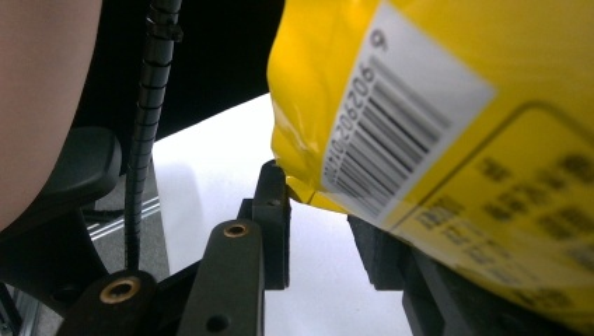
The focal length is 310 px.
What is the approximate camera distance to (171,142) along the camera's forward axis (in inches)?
14.43

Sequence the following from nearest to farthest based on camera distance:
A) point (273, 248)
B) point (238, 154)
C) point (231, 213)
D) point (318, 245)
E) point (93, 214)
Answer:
1. point (273, 248)
2. point (318, 245)
3. point (231, 213)
4. point (238, 154)
5. point (93, 214)

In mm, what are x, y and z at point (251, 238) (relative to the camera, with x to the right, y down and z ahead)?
(-10, 16, 70)

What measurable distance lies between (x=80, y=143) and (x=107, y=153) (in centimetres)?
2.9

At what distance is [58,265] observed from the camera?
0.274m

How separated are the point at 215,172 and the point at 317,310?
17.4 centimetres

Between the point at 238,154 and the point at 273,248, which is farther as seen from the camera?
the point at 238,154

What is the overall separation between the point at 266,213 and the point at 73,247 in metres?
0.281

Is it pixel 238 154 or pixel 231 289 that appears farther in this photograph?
pixel 238 154

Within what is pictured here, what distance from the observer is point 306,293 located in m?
0.217

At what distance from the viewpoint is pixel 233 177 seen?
1.010ft

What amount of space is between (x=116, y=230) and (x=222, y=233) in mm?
1261

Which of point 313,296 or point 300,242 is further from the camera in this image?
point 300,242

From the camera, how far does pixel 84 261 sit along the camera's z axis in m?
0.291

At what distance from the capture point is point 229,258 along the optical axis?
64 mm

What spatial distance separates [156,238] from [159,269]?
0.130m

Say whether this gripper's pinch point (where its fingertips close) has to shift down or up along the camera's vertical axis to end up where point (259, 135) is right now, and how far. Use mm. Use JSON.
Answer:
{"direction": "up", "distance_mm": 43}

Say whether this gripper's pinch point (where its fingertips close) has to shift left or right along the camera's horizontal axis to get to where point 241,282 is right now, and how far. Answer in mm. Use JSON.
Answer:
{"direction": "left", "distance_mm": 19}

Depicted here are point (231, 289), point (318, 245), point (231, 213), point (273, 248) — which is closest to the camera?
point (231, 289)

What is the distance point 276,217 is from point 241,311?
0.031 meters

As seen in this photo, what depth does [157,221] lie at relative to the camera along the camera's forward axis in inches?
44.40

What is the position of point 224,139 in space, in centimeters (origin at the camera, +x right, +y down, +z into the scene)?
(-8.2, -3.3, 35.0)

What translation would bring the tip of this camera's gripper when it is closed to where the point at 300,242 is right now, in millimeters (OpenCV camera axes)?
(-6, 54, 132)

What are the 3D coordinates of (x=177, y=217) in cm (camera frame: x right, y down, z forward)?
(-11.2, 4.7, 28.7)

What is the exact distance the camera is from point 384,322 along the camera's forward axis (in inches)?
7.65

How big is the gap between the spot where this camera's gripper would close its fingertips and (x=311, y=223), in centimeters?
14.7

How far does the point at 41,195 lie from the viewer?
0.682 feet
